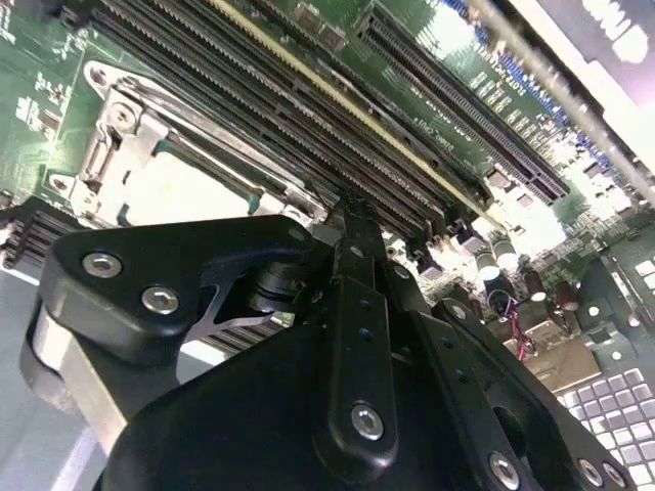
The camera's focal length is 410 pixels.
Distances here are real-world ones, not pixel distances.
Going straight from the spot at pixel [190, 116] to the spot at pixel [225, 118] covers 1.2 centimetres.
The distance from the camera to the spot at pixel [512, 177] is 14.4 centimetres.
Looking through the camera, the spot at pixel [30, 175] is about 16.5 centimetres away.
From where the picture was taken, the spot at pixel [225, 118] is about 13.9 centimetres away.
The spot at pixel [404, 261] and the spot at pixel [322, 384] are 11.4 centimetres apart.
The actual distance between the spot at pixel [354, 133] and the spot at pixel [512, 177] is close to 5.8 centimetres.
